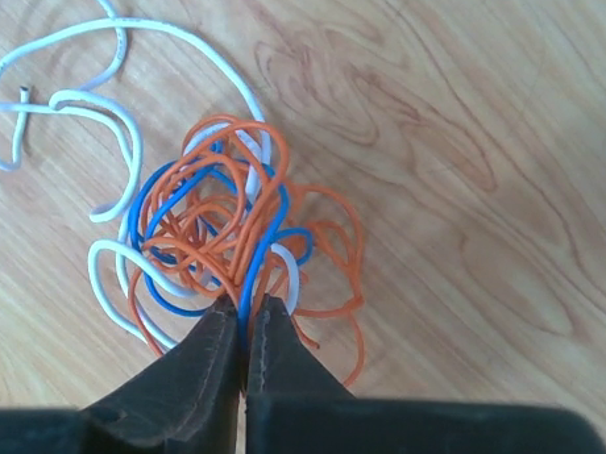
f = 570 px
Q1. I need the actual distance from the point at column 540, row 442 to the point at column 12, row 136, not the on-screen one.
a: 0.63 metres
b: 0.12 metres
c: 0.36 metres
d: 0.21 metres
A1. d

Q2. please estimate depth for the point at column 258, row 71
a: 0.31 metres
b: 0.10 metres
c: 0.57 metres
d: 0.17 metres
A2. d

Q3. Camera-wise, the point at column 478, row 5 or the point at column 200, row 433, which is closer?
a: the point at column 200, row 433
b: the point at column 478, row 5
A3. a

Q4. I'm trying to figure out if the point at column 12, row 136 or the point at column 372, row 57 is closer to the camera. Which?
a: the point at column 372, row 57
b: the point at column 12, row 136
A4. a

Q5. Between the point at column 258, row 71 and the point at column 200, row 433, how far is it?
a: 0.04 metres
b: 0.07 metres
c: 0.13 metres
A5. c

